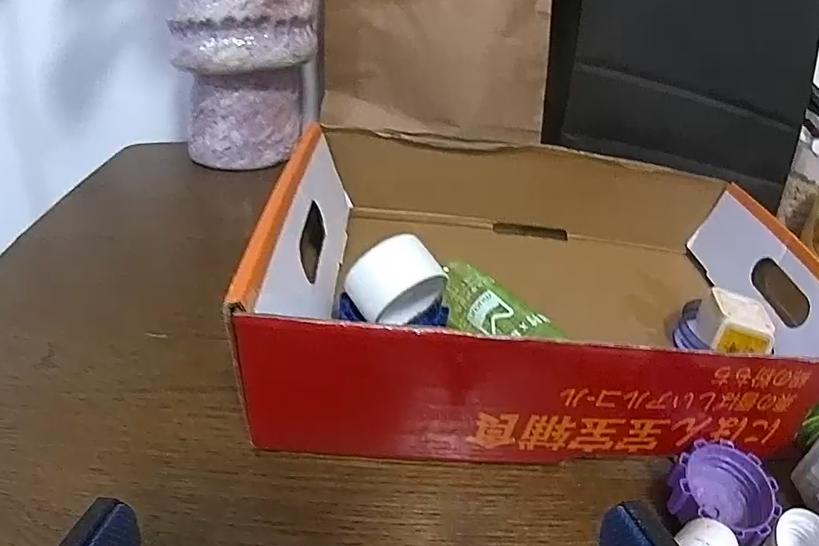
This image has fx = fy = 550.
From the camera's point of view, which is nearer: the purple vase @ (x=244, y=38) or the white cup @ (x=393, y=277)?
The white cup

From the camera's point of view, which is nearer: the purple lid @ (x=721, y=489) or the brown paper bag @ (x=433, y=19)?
The purple lid

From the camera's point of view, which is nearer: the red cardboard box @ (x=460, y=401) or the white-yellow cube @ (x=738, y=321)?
The red cardboard box

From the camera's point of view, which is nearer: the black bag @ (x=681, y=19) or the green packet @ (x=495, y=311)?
The green packet

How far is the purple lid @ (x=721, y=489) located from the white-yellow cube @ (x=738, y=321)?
10.7 cm

